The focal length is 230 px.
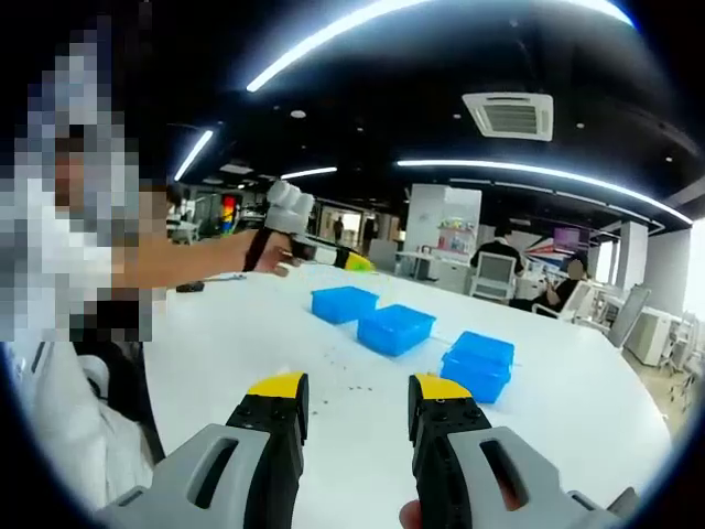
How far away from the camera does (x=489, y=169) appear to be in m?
3.62

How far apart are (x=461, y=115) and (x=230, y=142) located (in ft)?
13.38

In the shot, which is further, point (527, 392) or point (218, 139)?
point (218, 139)

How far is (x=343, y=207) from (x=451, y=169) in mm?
2409

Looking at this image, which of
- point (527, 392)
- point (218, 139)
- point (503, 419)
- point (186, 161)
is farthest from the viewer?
point (186, 161)

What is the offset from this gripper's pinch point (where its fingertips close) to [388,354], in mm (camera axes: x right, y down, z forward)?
(51, 120, 312)

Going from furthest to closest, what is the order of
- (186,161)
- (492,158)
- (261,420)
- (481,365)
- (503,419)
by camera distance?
(186,161) > (492,158) > (481,365) > (503,419) > (261,420)

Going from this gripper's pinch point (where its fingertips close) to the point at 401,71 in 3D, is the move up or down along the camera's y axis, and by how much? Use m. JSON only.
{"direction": "up", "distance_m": 1.939}

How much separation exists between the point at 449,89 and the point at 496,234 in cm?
171.5

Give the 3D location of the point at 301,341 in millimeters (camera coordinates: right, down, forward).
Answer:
(-114, 152, 449)

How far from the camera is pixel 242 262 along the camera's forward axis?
13.39 inches

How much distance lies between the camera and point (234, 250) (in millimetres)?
329

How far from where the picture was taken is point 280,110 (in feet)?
8.77

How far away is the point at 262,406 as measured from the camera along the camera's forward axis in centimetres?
7.1

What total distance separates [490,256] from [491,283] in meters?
0.32

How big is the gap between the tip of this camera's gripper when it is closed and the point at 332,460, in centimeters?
16.4

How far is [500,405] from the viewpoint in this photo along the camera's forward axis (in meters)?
0.28

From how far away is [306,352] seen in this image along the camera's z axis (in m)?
0.41

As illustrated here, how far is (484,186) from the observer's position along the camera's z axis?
4.58 metres

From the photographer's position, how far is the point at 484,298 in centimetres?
239.3

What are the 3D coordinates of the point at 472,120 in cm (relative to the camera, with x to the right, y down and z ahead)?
(138.0, -175.1, 215.9)

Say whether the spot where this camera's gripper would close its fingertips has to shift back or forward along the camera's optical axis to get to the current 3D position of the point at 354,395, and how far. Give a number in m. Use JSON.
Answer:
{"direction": "forward", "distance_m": 0.177}

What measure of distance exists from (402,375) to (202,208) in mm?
5969

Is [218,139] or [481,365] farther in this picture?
[218,139]

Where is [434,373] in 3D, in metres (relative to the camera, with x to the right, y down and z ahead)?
(0.143, 0.198, 0.384)

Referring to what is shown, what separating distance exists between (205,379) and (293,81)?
2.91 m

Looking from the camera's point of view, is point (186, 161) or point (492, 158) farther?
point (186, 161)
